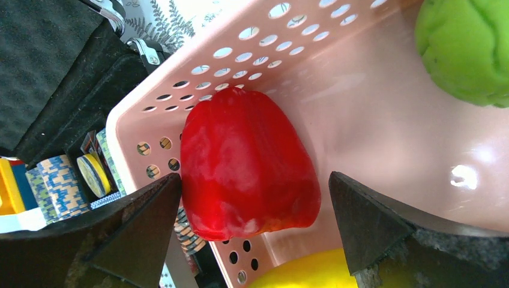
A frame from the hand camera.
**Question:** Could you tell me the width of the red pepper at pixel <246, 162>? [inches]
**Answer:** 2.8in

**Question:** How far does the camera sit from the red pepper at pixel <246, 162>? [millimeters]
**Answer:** 130mm

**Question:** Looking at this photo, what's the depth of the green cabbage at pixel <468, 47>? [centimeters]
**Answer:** 8.0cm

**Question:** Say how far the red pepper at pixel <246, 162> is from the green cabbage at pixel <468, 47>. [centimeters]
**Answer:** 9.5cm

